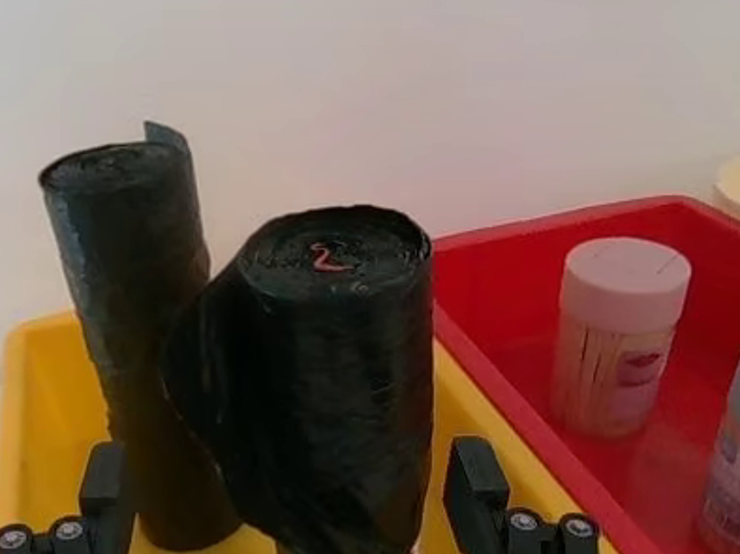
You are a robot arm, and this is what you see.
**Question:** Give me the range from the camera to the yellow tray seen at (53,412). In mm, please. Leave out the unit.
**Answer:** 360

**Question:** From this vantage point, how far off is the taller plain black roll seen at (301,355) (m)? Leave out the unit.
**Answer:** 0.147

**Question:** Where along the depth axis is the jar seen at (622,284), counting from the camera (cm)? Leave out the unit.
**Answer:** 29.7

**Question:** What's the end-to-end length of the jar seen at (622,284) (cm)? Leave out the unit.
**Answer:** 8.8

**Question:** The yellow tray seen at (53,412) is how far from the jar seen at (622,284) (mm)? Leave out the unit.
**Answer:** 262

